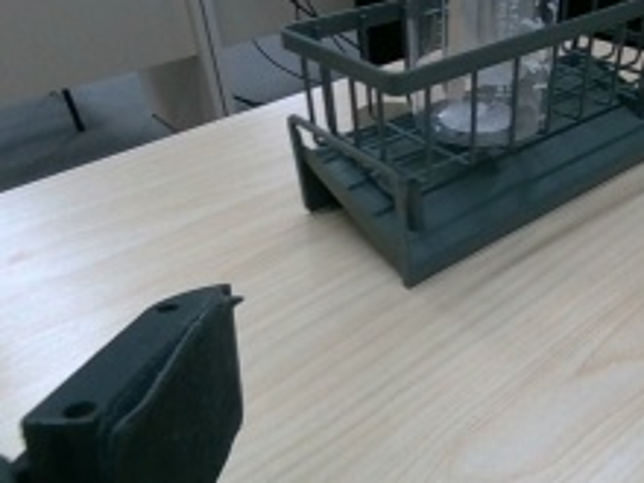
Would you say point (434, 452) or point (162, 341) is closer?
point (162, 341)

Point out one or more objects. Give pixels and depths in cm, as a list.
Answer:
- cup (487, 21): 28.6 cm
- basket (545, 153): 35.6 cm

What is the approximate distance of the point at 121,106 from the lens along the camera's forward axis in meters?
2.325

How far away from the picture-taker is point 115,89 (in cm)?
246.4

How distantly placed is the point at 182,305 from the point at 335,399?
168mm

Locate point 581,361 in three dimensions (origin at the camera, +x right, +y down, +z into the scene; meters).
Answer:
(0.107, 0.050, 0.248)

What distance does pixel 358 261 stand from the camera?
12.85 inches

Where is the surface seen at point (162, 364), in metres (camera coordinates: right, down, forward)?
(-0.019, 0.015, 0.080)

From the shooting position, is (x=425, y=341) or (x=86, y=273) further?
(x=86, y=273)

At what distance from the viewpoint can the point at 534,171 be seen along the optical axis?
0.345 m

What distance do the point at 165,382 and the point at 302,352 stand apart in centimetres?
20.1

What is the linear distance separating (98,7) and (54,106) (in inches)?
37.11

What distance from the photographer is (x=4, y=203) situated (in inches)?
16.76

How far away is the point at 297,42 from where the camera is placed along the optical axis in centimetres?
30.3

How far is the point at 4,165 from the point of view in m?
2.042

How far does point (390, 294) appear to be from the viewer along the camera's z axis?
30.1cm

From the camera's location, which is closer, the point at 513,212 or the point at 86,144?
the point at 513,212

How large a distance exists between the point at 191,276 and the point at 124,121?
2.018 metres
